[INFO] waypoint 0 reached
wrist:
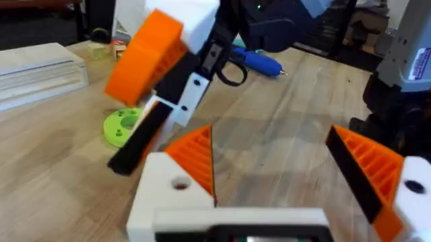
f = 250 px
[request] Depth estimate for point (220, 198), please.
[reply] The depth is 33.6 cm.
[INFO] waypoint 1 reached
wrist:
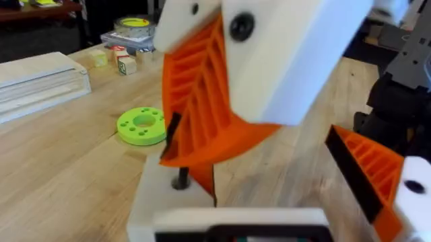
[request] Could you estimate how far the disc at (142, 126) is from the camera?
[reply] The camera is 43.3 cm from the disc at (142, 126).
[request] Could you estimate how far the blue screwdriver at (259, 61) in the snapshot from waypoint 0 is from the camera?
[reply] I'd say 66.6 cm.
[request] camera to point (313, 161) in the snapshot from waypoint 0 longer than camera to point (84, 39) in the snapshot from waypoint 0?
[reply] No
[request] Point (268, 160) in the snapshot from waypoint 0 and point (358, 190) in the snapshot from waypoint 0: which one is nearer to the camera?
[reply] Point (358, 190) in the snapshot from waypoint 0, by the look of it.
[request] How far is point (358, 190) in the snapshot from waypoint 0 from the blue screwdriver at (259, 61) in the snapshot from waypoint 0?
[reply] They're about 56.3 cm apart.
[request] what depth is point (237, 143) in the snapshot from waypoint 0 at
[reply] Close to 43.3 cm.
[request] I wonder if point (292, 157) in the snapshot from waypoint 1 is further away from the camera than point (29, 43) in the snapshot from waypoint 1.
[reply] No
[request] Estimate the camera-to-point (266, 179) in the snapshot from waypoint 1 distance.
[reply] Point (266, 179) in the snapshot from waypoint 1 sits about 37.3 cm away.
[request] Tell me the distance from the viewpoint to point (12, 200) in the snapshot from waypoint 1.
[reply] 30.0 cm.
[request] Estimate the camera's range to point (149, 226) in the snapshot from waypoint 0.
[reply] It's roughly 12.2 cm from the lens.
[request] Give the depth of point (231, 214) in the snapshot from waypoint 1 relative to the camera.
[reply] 8.2 cm or so.
